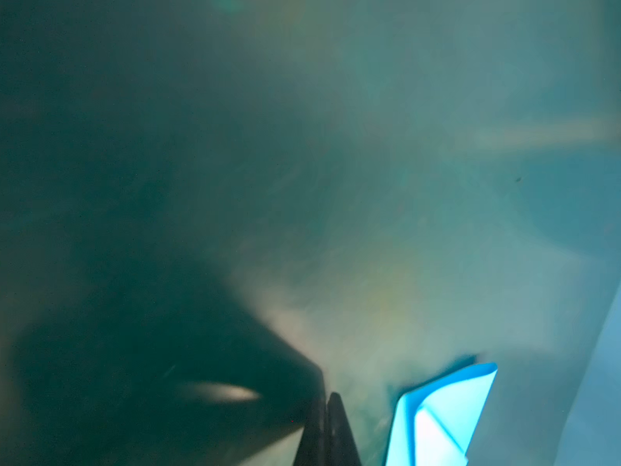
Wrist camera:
[INFO] depth at the paper seen at (441, 416): 0.142 m
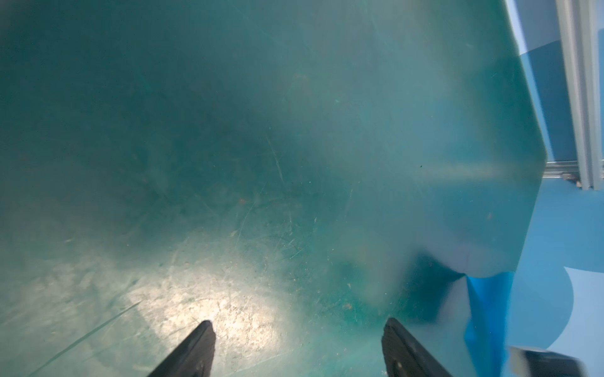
[INFO] depth at point (168, 70): 0.130 m
